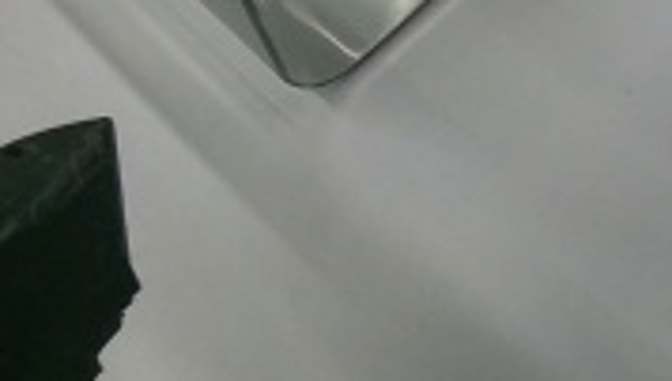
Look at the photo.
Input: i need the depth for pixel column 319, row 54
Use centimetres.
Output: Approximately 14.7 cm.
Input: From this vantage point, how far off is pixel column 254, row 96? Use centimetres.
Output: Approximately 16.4 cm.
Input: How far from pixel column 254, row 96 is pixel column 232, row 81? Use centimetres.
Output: Approximately 0.6 cm.
